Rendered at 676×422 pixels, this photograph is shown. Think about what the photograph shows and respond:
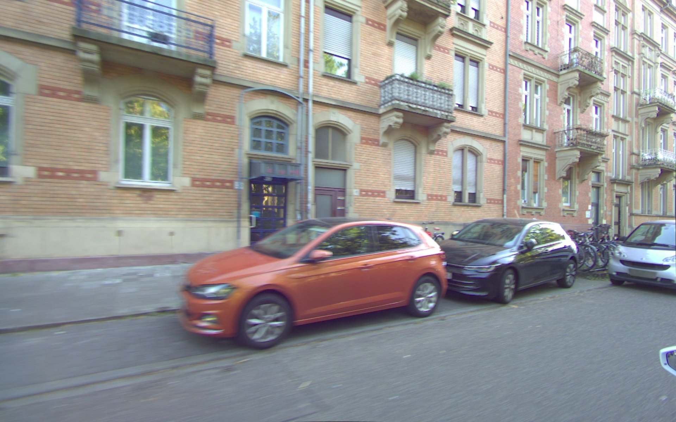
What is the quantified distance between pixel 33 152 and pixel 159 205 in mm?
2543

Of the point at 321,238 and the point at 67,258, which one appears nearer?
the point at 321,238

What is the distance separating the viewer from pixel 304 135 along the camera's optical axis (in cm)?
1034

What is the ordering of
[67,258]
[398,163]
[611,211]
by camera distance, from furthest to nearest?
[611,211]
[398,163]
[67,258]

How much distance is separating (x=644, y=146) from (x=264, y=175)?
1036 inches

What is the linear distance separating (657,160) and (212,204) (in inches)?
1101

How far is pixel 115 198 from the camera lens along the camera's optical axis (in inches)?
310

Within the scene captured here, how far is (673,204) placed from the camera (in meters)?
25.8

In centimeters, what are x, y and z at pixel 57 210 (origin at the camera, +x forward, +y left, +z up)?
(738, 602, 6)

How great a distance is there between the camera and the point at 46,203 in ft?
23.9

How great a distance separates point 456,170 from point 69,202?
12.5m

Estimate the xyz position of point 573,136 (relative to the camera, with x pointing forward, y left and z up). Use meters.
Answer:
(16.52, -11.11, 3.51)

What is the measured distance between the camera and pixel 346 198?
11.2 metres

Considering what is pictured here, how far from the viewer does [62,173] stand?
740 centimetres

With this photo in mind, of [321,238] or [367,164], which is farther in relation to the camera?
[367,164]

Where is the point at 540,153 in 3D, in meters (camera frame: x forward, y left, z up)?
(16.79, -9.71, 2.81)

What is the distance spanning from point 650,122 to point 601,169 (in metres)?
7.23

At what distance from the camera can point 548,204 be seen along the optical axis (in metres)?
17.1

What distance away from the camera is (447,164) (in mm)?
13451

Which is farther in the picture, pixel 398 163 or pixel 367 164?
pixel 398 163

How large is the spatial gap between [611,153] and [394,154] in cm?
1689

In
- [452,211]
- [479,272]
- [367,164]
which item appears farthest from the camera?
[452,211]

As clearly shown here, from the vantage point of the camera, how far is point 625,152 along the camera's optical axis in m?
21.5
